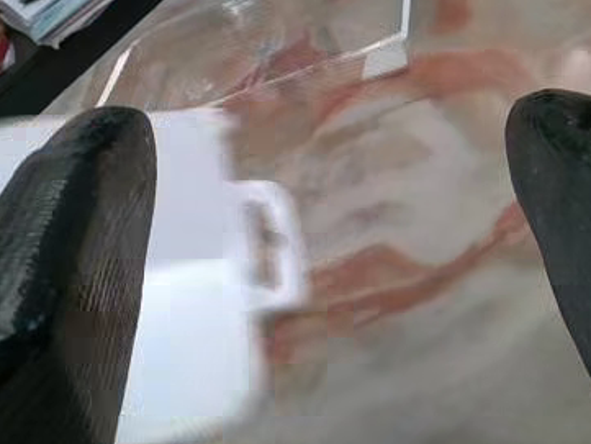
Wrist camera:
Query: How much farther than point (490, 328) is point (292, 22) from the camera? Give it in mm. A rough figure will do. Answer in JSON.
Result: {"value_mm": 155}
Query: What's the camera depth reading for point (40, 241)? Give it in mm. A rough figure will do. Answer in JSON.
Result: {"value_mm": 61}
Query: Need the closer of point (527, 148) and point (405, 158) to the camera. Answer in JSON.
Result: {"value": "point (527, 148)"}
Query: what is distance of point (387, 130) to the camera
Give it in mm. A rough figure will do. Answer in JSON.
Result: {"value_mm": 236}
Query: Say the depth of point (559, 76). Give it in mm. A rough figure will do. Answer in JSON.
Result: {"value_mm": 211}
